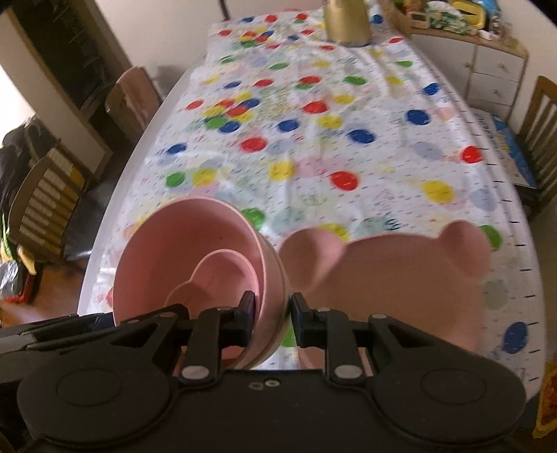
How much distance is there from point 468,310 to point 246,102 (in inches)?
22.29

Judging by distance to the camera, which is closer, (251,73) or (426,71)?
(426,71)

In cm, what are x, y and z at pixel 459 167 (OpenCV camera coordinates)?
(29.9, -11.3, 32.8)

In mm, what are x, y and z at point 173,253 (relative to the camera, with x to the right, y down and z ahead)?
(-64, 11, 158)

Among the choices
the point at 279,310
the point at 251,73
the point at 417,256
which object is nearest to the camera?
the point at 279,310

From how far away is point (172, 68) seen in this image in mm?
1072

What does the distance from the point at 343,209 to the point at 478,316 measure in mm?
223

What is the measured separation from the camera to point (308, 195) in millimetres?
365

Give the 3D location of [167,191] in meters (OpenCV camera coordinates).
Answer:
(-0.194, -0.083, 0.443)

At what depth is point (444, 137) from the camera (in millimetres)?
362

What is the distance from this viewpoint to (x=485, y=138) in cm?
34.2

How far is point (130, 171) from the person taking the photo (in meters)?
0.516

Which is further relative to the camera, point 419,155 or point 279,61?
point 279,61

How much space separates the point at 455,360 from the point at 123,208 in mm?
546

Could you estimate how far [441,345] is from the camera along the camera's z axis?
0.200 ft

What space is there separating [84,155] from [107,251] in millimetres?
1960

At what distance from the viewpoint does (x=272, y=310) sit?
111 mm

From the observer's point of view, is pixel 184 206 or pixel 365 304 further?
pixel 365 304

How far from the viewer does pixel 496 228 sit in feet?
0.868

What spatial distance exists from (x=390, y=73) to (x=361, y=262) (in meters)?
0.504

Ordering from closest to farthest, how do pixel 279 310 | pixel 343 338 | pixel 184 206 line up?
pixel 343 338, pixel 279 310, pixel 184 206

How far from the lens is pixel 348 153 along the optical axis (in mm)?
389
